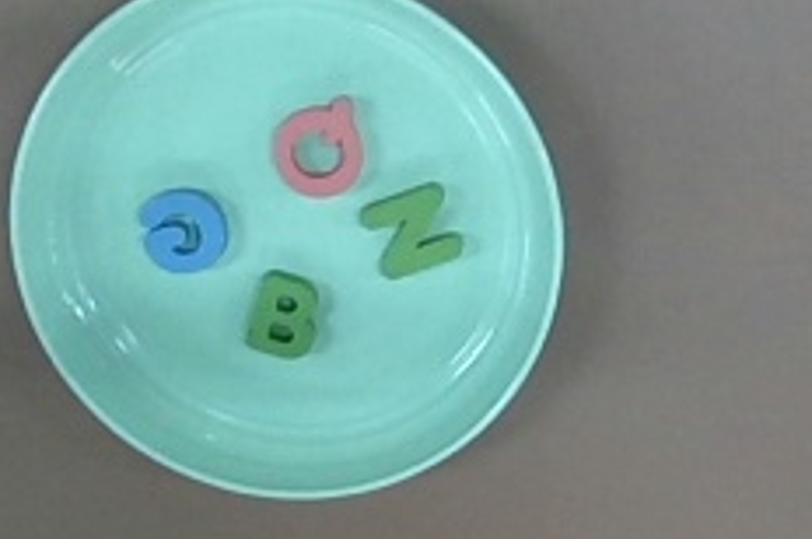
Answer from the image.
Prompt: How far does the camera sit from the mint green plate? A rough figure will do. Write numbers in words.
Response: Five hundred seventeen millimetres.

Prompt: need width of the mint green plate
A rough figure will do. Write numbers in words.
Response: One hundred ninety-seven millimetres.

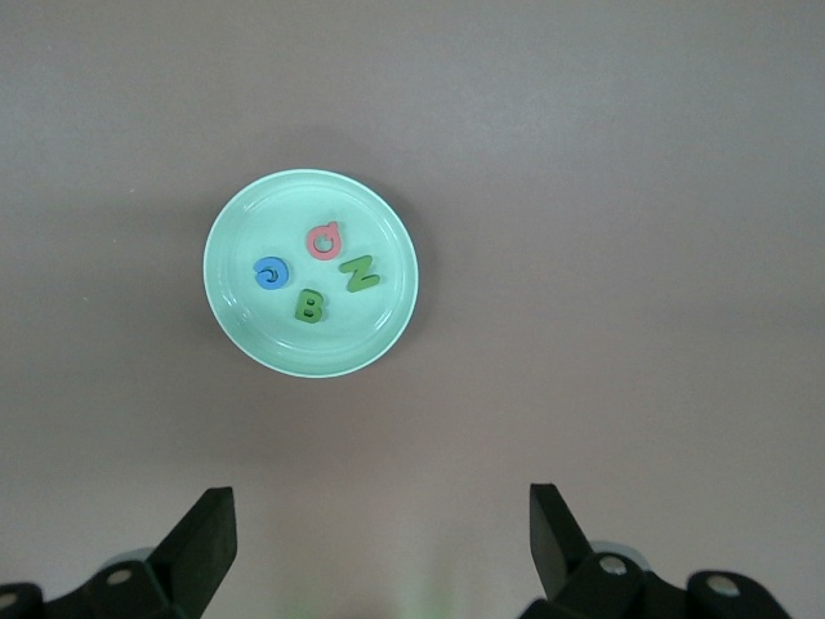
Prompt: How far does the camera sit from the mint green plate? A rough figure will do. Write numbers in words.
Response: Five hundred one millimetres.

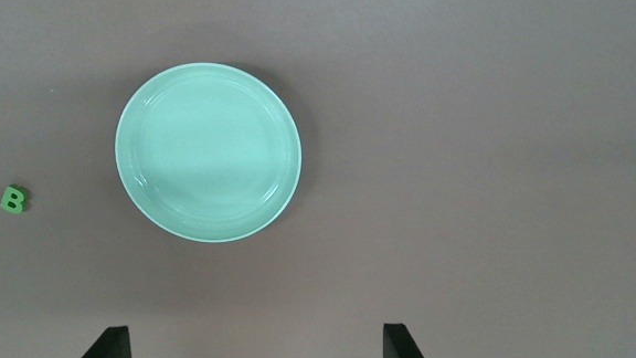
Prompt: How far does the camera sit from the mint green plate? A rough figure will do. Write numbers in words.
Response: Four hundred seventy-six millimetres.

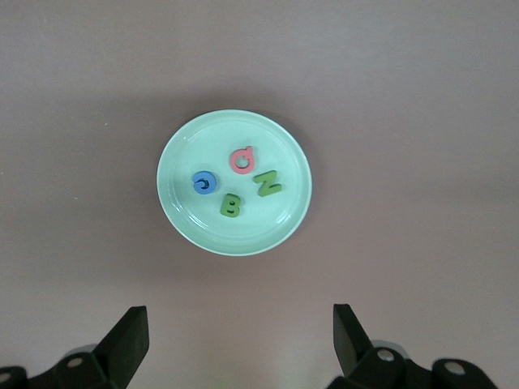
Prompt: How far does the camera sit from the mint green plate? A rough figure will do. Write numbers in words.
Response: Four hundred six millimetres.

